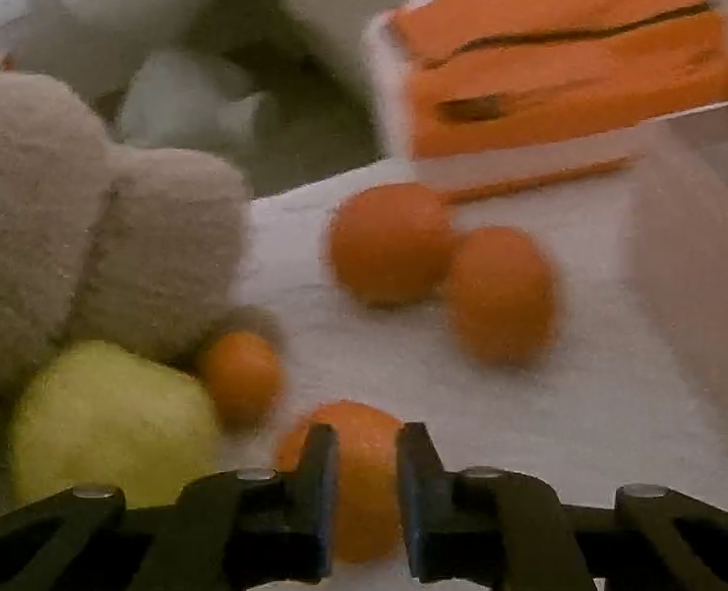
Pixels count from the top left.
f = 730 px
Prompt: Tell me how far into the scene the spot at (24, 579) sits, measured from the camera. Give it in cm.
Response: 7.0 cm.

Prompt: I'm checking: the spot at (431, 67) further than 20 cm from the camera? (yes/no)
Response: Yes.

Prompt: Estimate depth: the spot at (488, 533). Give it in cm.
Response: 9.3 cm.

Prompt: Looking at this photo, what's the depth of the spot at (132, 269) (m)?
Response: 0.212 m.

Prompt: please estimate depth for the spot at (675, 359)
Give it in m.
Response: 0.228 m.

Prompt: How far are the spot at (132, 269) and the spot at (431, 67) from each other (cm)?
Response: 13.7 cm.

